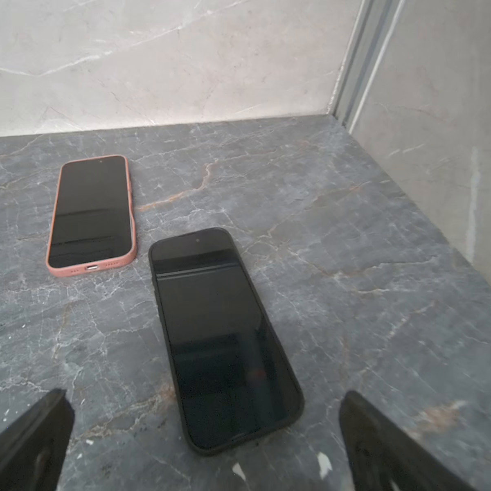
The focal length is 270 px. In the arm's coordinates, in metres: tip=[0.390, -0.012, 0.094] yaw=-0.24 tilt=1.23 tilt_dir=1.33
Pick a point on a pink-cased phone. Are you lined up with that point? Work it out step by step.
Pink-cased phone: pixel (91, 212)
Spot straight below the gripper: (207, 449)
Offset right in the image ≈ -0.111 m
Offset up in the image ≈ 0.173 m
Image right, in the arm's axes = (cos(yaw), sin(yaw)) = (cos(-0.24), sin(-0.24)) = (0.971, -0.238)
Image up, in the arm's axes = (-sin(yaw), cos(yaw)) = (0.238, 0.971)
Move = offset right × image right + offset up × image up = -0.111 × (0.971, -0.238) + 0.173 × (0.238, 0.971) = (-0.067, 0.194) m
Target = tip + move = (0.390, -0.012) + (-0.067, 0.194) = (0.323, 0.182) m
Distance to move = √((-0.067)² + 0.194²) = 0.205 m
Lined up (within 0.02 m)? 0.205 ≥ 0.02, so no
